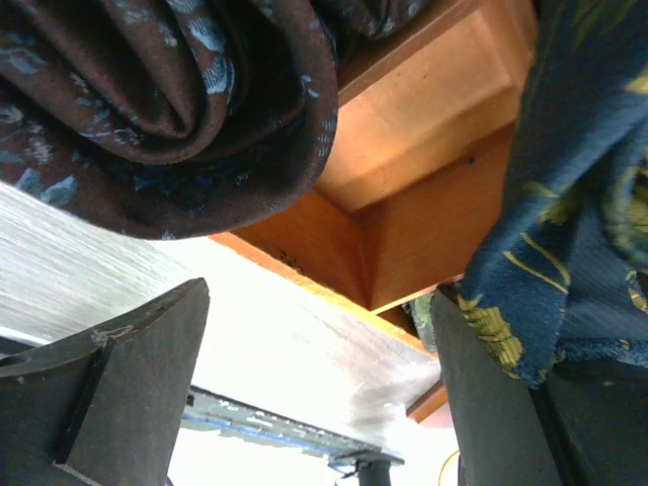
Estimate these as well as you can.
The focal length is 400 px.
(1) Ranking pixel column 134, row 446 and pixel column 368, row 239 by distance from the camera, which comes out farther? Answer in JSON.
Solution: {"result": "pixel column 368, row 239"}
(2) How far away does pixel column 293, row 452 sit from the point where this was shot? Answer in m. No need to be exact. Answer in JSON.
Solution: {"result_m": 0.65}
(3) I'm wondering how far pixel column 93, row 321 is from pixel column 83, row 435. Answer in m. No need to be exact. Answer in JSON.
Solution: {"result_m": 0.21}
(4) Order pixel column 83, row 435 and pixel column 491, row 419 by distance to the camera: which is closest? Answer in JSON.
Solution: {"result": "pixel column 83, row 435"}
